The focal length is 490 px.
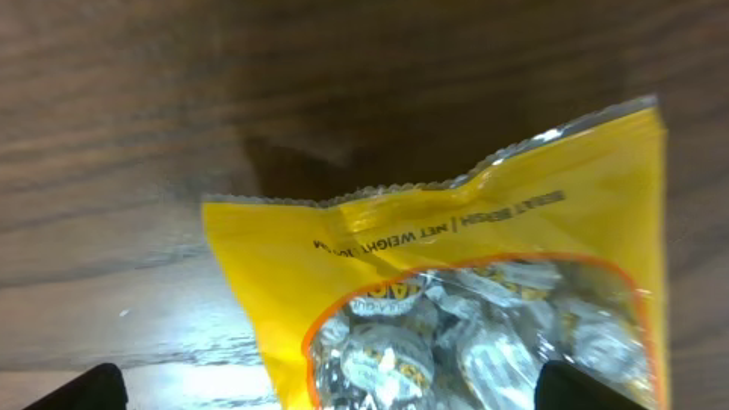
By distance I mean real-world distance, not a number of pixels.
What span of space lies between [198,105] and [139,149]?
0.80 inches

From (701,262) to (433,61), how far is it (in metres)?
0.094

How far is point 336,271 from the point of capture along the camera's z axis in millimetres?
110

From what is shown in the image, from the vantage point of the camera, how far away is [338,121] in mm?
131

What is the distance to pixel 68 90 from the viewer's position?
4.93 inches

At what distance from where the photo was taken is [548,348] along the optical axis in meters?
0.118

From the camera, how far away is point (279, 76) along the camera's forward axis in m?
0.128

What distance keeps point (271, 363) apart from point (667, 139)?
118 millimetres

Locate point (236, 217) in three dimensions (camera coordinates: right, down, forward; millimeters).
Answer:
(-29, 3, 110)

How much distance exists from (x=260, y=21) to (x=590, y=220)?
0.303 feet

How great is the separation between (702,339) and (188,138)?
0.157 meters

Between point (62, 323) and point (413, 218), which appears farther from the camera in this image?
point (62, 323)

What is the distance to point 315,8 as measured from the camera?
0.412 ft

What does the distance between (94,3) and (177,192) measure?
53 mm

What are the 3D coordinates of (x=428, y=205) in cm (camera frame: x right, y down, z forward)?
(1.5, 0.0, 11.6)

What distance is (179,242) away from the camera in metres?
0.134

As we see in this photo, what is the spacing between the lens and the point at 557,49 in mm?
131

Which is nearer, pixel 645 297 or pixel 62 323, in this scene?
pixel 645 297

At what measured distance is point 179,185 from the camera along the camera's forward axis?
131 millimetres

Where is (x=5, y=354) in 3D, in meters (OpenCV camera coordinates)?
(-0.109, 0.045, 0.138)
